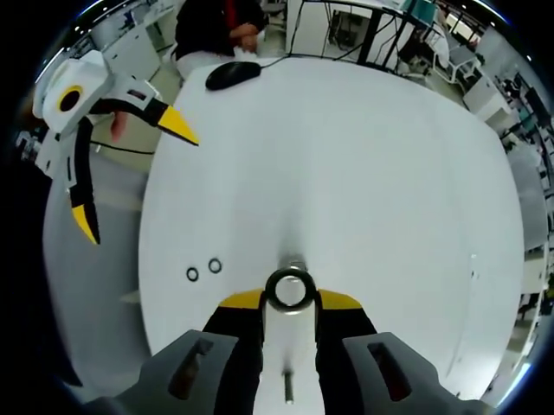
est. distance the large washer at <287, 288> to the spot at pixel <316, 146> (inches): 7.5
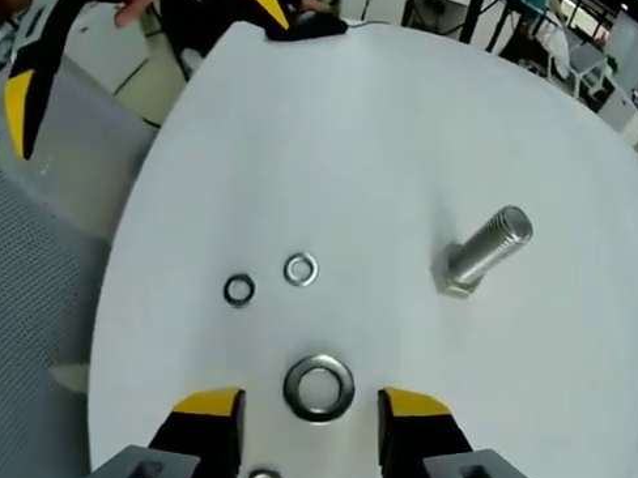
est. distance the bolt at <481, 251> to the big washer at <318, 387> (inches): 4.1
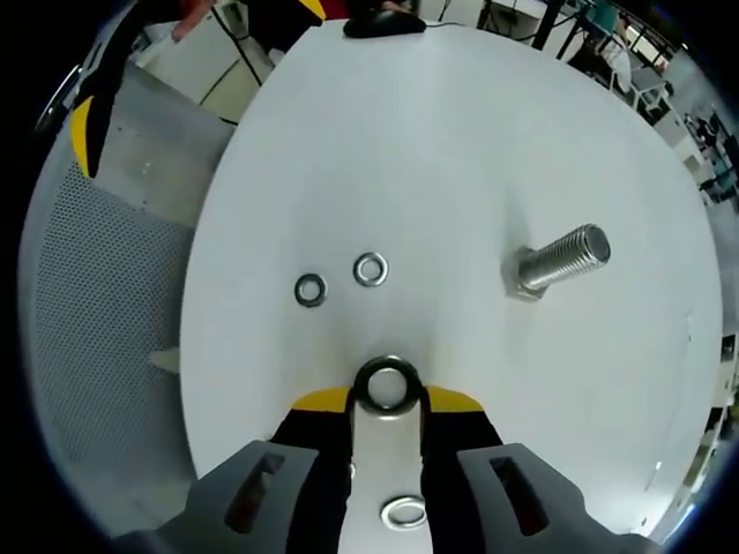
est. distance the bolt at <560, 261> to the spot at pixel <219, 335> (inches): 7.5
